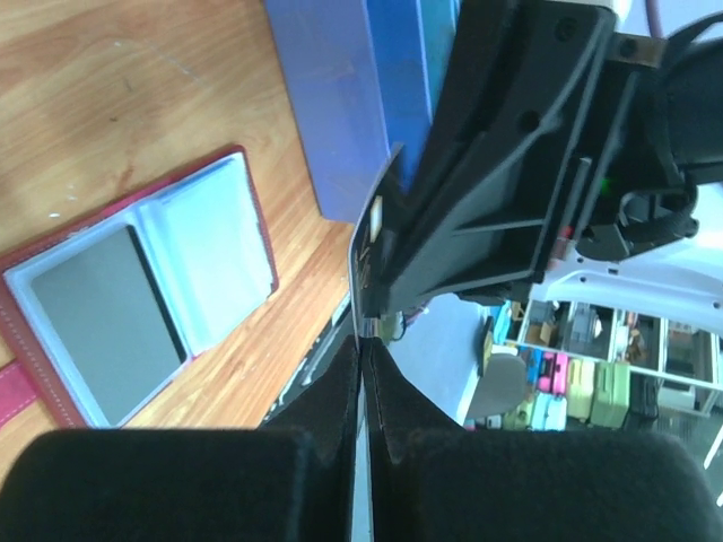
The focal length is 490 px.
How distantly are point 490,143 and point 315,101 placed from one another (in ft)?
0.621

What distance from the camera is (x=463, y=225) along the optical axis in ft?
0.567

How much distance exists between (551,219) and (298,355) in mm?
255

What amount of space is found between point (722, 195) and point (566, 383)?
4661 mm

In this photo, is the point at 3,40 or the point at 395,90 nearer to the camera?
the point at 3,40

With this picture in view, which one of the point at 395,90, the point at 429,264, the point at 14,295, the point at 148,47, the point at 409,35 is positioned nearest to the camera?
the point at 429,264

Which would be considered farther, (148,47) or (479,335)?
(479,335)

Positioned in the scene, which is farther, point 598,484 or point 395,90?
point 395,90

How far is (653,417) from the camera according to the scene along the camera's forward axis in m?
4.360

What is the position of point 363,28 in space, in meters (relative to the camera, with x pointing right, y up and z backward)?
(0.001, 0.139, -0.279)

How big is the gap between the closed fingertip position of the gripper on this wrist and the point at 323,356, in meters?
0.292

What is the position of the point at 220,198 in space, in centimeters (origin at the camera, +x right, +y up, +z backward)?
(-8.1, 4.2, -28.0)

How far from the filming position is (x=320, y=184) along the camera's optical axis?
374mm

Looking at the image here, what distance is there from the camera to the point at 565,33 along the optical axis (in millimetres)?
169

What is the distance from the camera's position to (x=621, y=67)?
170 mm

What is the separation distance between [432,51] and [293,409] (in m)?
0.336

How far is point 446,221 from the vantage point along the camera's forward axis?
16.6 centimetres

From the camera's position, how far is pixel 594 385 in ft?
14.493

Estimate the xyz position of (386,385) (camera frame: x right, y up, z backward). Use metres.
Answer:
(0.005, -0.023, -0.097)

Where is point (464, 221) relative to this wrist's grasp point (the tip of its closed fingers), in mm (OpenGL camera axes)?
(36, 38, -25)

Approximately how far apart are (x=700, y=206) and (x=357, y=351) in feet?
0.951

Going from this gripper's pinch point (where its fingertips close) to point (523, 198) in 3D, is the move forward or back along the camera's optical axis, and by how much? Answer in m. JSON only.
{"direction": "forward", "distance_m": 0.043}

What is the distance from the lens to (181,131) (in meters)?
0.260

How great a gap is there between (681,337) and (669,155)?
5.550 metres

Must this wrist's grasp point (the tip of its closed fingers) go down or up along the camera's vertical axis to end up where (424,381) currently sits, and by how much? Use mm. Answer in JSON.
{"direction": "down", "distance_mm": 139}

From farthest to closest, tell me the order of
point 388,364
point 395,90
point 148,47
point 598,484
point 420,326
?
point 420,326 → point 395,90 → point 148,47 → point 388,364 → point 598,484

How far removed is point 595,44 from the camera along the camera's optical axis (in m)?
0.163
